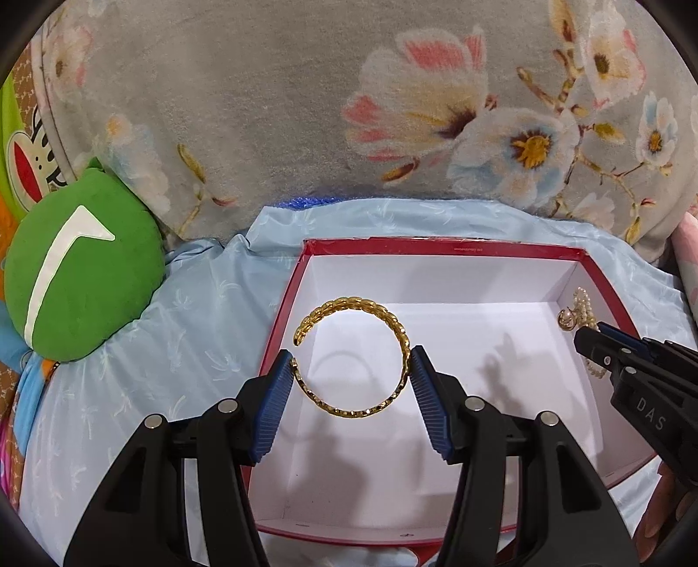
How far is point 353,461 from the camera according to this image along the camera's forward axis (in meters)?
0.18

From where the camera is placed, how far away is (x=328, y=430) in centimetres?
20.7

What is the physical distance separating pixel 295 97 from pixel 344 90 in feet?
0.19

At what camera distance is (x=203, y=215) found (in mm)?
376

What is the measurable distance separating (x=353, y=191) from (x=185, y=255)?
0.31 m

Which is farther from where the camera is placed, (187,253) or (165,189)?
(187,253)

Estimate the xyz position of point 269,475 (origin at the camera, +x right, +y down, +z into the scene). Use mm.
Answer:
(-54, 130, 142)

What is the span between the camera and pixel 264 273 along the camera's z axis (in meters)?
0.35

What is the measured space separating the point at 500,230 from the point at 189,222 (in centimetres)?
47.9

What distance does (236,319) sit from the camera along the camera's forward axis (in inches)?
11.43

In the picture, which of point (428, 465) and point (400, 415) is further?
point (400, 415)

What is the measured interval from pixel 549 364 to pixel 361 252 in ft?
0.79

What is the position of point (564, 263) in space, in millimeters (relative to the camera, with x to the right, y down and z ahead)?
(251, -23, 239)

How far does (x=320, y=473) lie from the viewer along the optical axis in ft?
0.58

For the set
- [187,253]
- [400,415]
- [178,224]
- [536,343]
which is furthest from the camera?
[187,253]

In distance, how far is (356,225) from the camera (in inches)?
13.90

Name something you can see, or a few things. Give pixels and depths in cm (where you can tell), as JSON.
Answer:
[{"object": "red box", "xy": [454, 249], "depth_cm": 24.9}, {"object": "gold bangle", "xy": [352, 358]}]

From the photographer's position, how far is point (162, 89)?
20.6 centimetres
